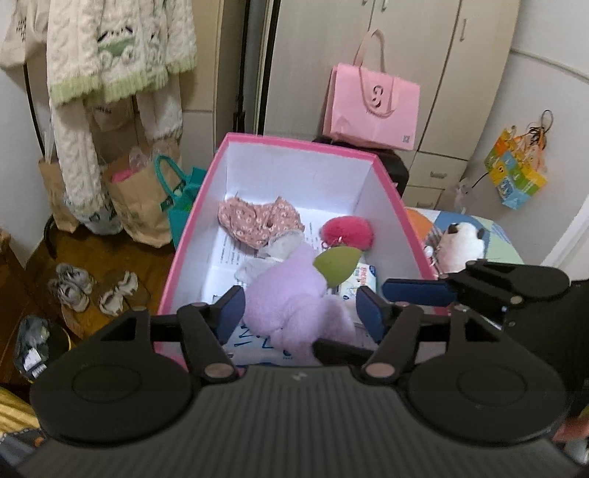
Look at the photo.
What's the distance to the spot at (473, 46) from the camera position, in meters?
about 0.774 meters
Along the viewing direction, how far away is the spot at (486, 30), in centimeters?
about 71.0 centimeters
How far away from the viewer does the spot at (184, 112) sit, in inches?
about 39.4 inches
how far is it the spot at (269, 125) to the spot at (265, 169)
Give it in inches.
about 26.7 inches
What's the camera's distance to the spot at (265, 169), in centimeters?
about 36.9 centimeters
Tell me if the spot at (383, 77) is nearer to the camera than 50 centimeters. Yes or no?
no
